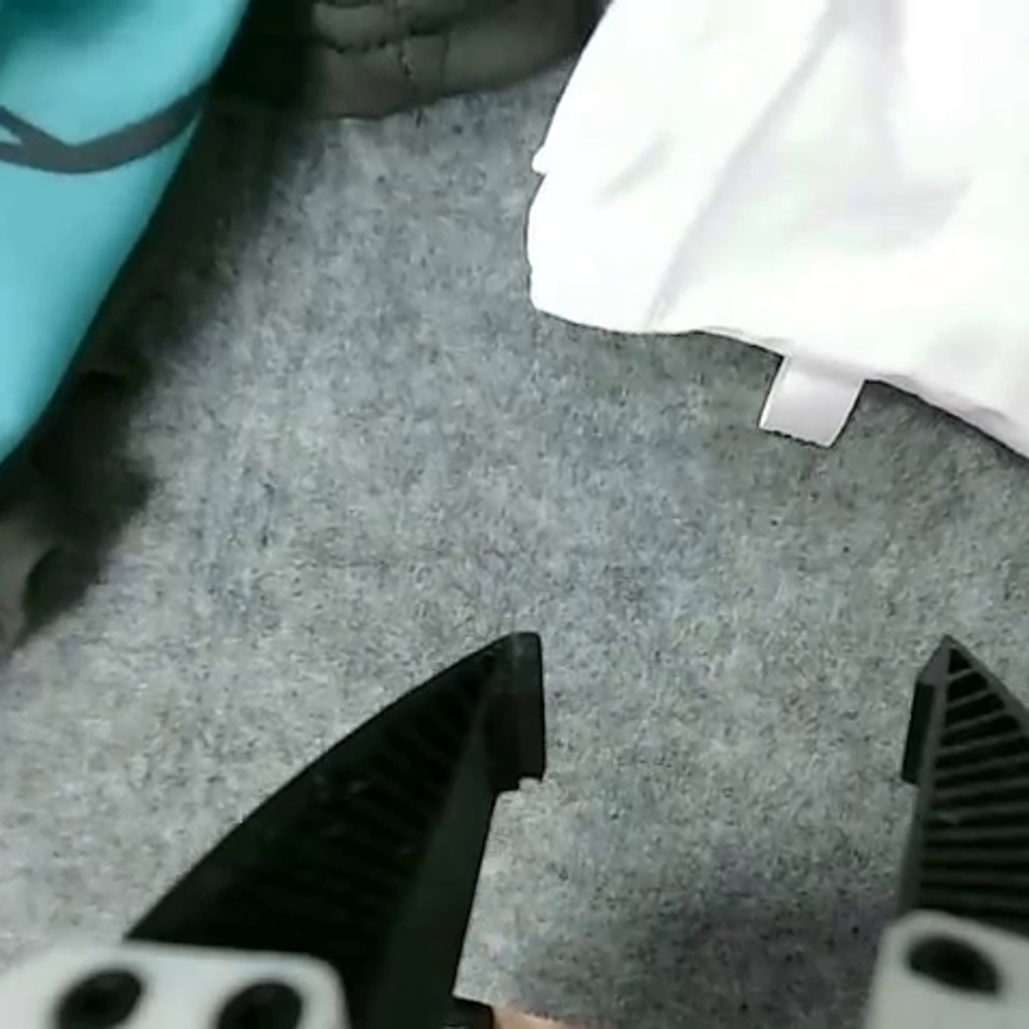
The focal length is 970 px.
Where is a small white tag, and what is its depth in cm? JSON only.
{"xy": [807, 399], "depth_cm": 17.9}
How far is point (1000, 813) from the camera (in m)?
0.094
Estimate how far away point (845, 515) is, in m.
0.186
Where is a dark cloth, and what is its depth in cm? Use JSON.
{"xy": [412, 43], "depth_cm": 14.7}
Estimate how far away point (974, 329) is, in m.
0.171
